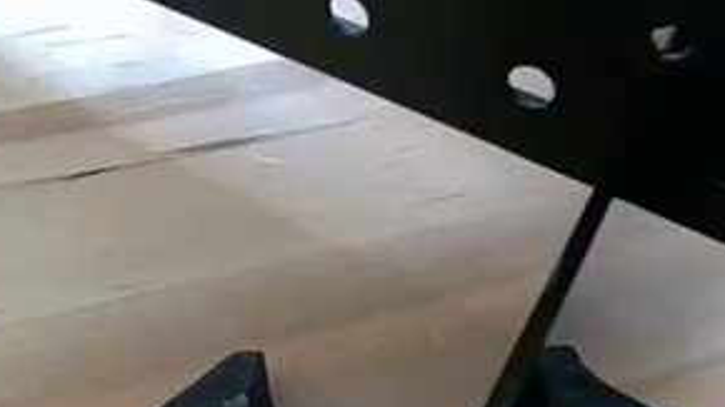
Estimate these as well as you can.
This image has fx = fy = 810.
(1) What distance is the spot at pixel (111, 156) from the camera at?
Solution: 12.2cm
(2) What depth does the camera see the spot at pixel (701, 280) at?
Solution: 11.6cm
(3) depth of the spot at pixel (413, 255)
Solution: 11.5cm
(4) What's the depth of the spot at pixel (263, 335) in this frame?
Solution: 10.6cm
